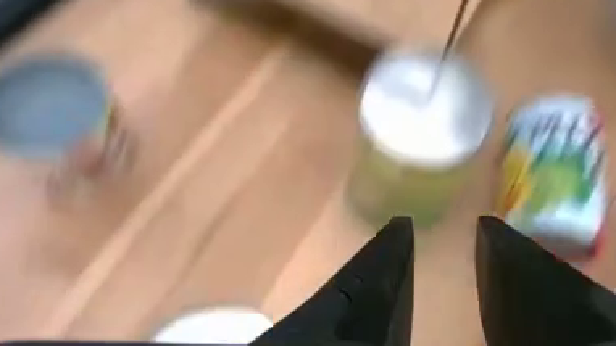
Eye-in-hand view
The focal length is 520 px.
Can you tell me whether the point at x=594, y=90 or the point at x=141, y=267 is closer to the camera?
The point at x=141, y=267.
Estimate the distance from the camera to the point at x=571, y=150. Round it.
11 inches.
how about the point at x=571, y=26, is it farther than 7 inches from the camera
Yep.
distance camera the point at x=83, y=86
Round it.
12 inches.
